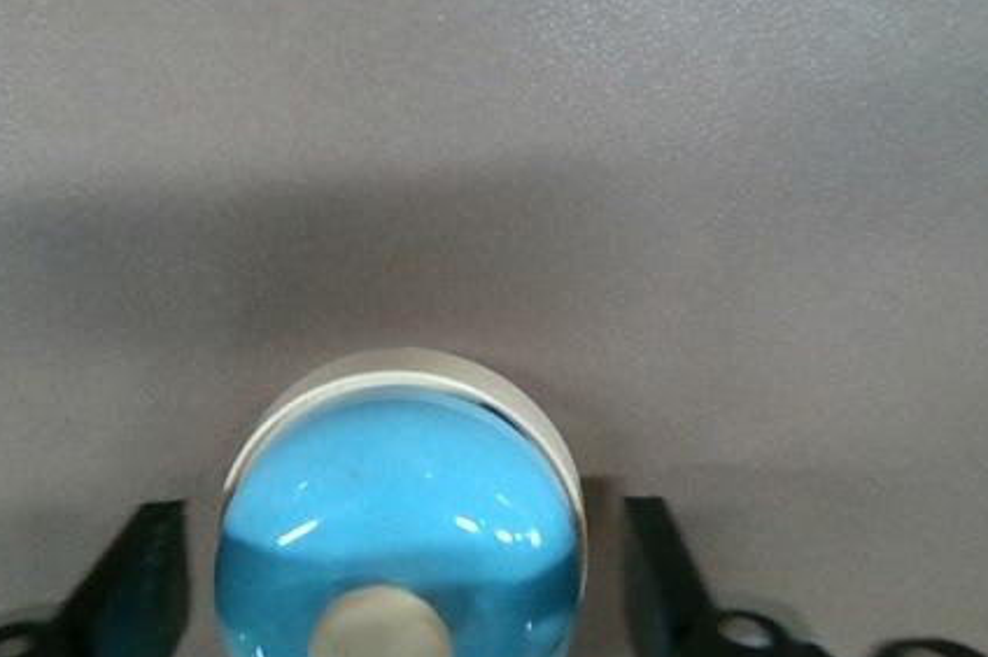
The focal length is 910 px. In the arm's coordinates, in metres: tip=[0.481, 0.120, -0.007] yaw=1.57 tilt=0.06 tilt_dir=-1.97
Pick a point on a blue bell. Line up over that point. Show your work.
Blue bell: pixel (401, 560)
Where the gripper would land: (403, 529)
Offset right in the image: about 0.005 m
Offset up in the image: about 0.015 m (as if seen from straight overhead; perspective puts the point's pixel below the landing spot)
Image right, in the arm's axes = (cos(yaw), sin(yaw)) = (cos(1.57), sin(1.57)) = (0.001, 1.000)
Image up, in the arm's axes = (-sin(yaw), cos(yaw)) = (-1.000, 0.001)
Move = offset right * image right + offset up * image up = 0.005 * (0.001, 1.000) + 0.015 * (-1.000, 0.001) = (-0.015, 0.005) m
Goal = tip + move = (0.481, 0.120) + (-0.015, 0.005) = (0.466, 0.125) m
Distance to move = sqrt((-0.015)^2 + 0.005^2) = 0.016 m
Lined up before the move (within 0.02 m)? 0.016 < 0.02, so yes
